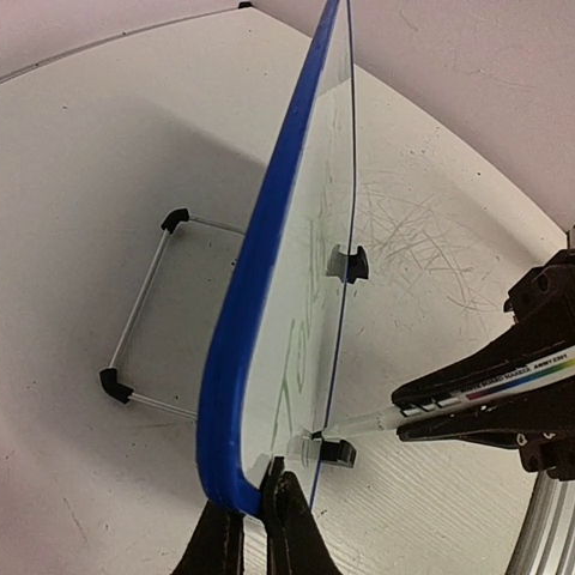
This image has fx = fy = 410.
Which half of the photo would a careless crop have to discard to lose the marker near <485, 389>, right or left? Answer: Right
To close the sideways distance to the marker near <485, 389>, should the arm shift left or right as seen by the wrist camera? Answer: Right
